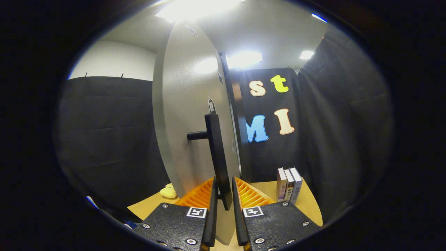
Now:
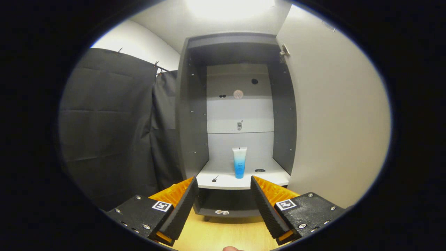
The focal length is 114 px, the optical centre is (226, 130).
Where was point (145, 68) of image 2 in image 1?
[149, 87]
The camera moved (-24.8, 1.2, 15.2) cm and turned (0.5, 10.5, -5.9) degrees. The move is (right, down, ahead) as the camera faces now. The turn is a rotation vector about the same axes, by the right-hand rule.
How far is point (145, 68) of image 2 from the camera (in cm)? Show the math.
In image 1: (149, 87)
Lens distortion: too large to triangulate
Depth by eye: about 75.7 cm
